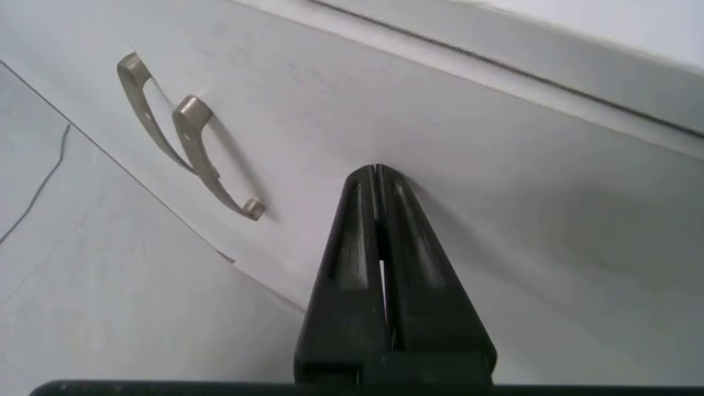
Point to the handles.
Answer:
(194, 143)

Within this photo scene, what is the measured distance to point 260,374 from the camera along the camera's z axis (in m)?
0.759

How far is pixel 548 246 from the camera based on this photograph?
128 mm

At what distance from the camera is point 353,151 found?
14.4 centimetres

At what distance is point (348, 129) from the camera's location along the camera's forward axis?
13.5 centimetres
